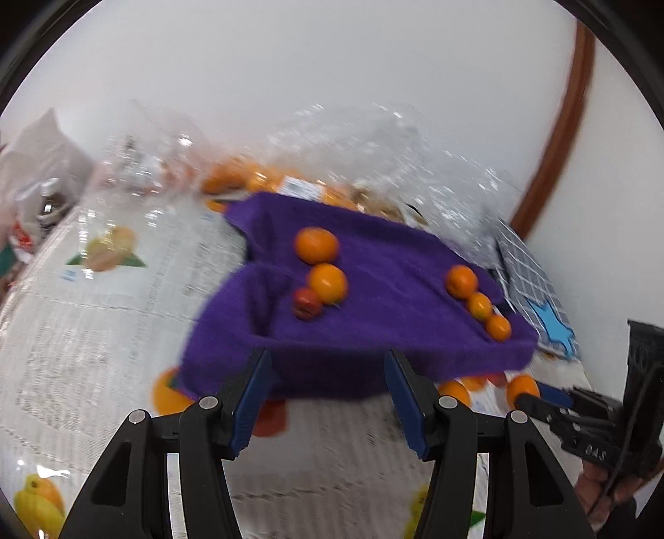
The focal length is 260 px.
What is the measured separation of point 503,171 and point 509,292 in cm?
38.1

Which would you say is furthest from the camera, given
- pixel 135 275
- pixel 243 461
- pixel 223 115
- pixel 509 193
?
pixel 509 193

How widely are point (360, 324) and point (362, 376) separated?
0.06 metres

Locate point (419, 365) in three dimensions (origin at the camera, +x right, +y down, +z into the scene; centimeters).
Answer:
(6.5, 5.5, 16.7)

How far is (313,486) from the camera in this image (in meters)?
0.11

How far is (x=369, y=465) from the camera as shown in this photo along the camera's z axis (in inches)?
5.00

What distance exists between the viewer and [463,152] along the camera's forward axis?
455mm

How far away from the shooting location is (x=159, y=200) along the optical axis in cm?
20.9

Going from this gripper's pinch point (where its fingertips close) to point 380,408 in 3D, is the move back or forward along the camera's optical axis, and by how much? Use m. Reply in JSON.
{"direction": "forward", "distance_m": 0.033}

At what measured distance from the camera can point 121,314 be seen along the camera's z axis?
13.9 centimetres

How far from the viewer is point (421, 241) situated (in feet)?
1.14

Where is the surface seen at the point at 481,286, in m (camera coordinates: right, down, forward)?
(0.222, -0.002, 0.323)

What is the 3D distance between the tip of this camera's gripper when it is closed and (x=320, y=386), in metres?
0.03

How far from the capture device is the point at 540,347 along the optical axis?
281mm

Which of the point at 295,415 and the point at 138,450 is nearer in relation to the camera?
the point at 138,450

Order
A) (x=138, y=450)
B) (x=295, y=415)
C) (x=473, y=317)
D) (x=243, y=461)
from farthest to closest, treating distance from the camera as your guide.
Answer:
(x=473, y=317), (x=295, y=415), (x=243, y=461), (x=138, y=450)

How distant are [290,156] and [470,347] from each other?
34.2 centimetres

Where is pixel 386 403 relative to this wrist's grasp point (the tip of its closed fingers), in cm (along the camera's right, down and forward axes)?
(4.3, 4.9, 3.8)

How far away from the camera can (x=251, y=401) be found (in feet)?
0.27

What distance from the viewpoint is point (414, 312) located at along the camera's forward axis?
250mm

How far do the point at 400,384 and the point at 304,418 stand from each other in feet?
0.26

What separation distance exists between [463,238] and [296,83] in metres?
0.38

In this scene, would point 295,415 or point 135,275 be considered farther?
point 135,275

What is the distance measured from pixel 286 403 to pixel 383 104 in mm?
480

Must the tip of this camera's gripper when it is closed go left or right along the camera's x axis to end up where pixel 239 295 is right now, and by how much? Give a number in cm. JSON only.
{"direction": "left", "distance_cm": 5.3}

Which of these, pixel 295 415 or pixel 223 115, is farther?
pixel 223 115

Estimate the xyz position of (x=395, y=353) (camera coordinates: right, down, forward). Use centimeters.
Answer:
(2.9, 2.8, 10.6)
